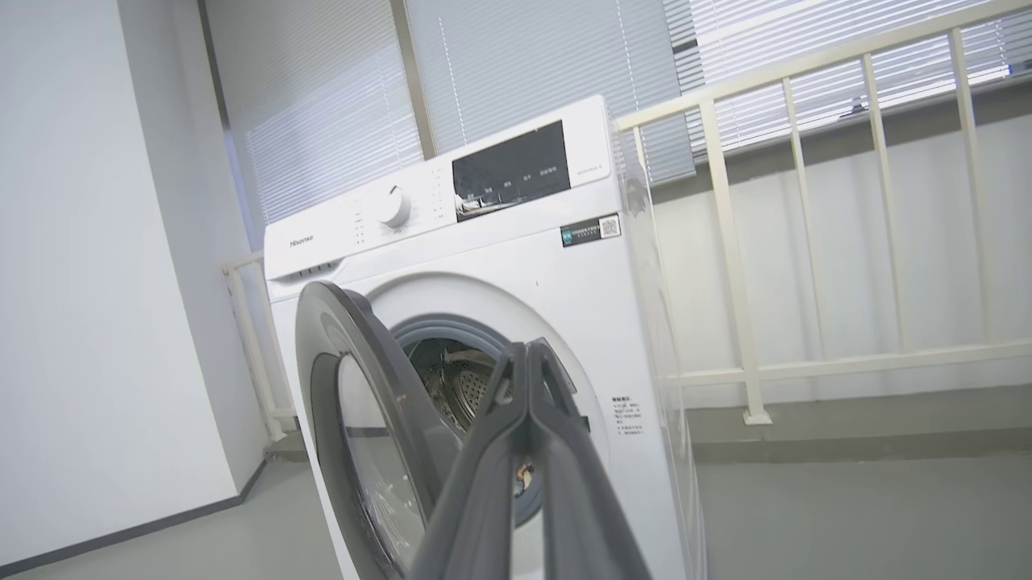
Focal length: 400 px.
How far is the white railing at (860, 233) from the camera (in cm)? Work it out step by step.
Actual size ≈ 78.2 cm
Edge pixels: (813, 52), (895, 368)
Size in pixels = √((895 - 813)² + (368 - 52)²) = 326 px
Distance from the camera = focal length × actual size / size in pixels = 400 × 78.2 / 326 = 96.0 cm
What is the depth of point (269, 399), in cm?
164.8
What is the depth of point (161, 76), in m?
1.52
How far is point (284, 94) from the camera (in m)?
1.54
